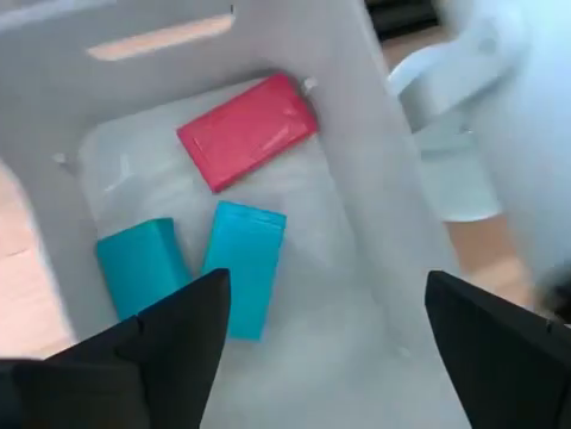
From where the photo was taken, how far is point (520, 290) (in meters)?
0.229

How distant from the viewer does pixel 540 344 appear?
0.063m

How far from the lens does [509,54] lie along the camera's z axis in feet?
0.406

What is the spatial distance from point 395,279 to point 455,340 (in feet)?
0.295

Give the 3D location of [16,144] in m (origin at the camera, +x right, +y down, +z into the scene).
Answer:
(-0.098, -0.025, 0.141)

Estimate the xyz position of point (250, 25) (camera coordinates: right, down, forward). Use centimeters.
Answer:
(-1.5, -7.8, 16.1)

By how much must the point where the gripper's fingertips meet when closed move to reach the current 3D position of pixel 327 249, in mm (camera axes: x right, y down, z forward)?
(11, -1, 97)

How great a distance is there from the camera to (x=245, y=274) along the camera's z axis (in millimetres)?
183

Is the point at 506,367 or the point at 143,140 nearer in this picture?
the point at 506,367

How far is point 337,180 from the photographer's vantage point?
201 millimetres

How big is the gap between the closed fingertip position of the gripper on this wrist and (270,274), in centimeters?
7.7

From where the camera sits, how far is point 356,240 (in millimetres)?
204

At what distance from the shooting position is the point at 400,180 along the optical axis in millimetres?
147

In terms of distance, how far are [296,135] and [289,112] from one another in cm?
1.2

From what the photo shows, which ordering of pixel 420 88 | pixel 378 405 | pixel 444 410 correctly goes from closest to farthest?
pixel 420 88 → pixel 444 410 → pixel 378 405

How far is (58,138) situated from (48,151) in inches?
0.45

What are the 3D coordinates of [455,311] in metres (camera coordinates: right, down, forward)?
(0.039, 0.022, 0.088)

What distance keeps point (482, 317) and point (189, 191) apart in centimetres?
15.3

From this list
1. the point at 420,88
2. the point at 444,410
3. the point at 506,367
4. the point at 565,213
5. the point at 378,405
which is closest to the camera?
the point at 506,367

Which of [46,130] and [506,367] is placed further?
[46,130]

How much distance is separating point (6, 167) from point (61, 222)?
0.106 ft

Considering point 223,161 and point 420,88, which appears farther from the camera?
point 223,161

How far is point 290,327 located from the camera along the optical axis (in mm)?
201

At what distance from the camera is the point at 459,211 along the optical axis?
20.4 centimetres

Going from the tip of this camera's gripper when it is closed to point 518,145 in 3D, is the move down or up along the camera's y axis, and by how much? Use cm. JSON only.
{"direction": "up", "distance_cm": 4.3}

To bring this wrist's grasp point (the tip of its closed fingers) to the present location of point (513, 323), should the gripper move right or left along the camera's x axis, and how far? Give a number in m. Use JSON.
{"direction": "right", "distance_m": 0.031}

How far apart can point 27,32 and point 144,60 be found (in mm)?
43
